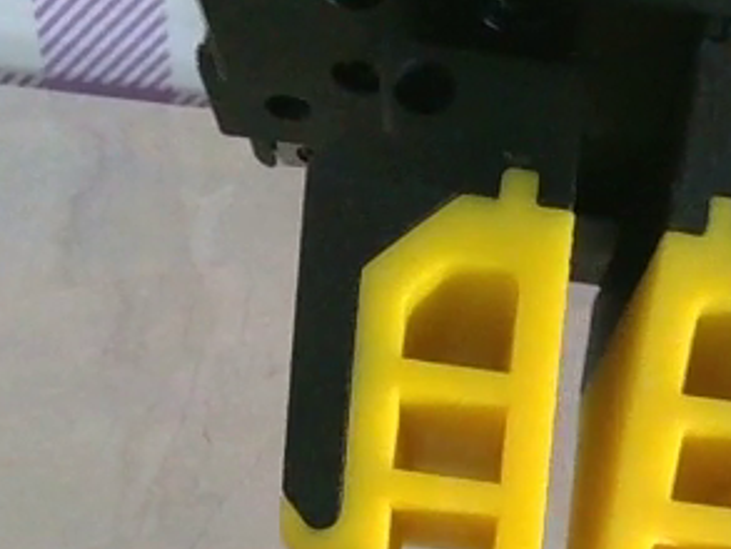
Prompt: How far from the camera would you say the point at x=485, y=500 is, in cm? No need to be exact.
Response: 9 cm

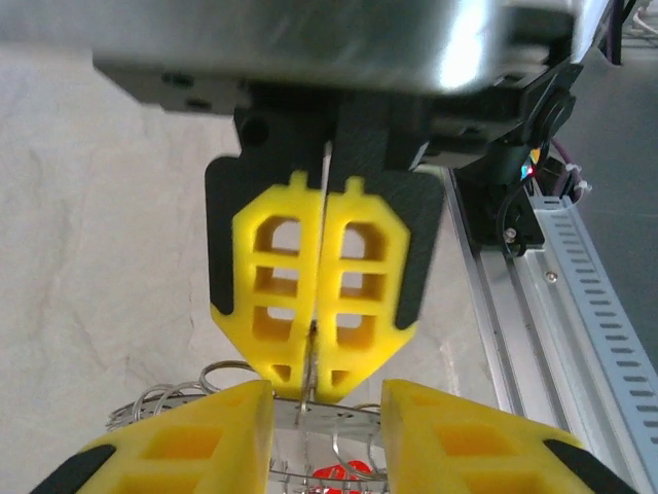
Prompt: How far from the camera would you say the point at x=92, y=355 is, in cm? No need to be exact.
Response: 31 cm

